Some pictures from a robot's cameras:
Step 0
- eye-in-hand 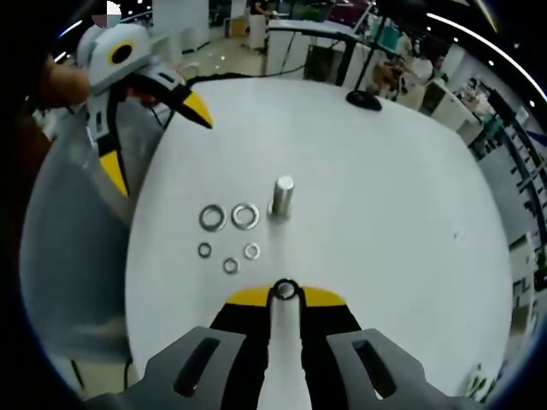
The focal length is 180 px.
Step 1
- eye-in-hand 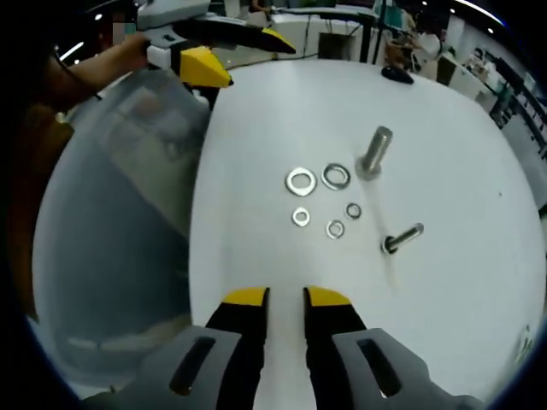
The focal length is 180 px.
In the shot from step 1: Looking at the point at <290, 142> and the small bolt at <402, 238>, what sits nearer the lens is the small bolt at <402, 238>.
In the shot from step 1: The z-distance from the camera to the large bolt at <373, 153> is one hundred sixty-four millimetres.
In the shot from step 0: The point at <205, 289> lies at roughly one hundred seventy-eight millimetres from the camera.
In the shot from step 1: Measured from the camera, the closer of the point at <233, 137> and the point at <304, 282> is the point at <304, 282>.
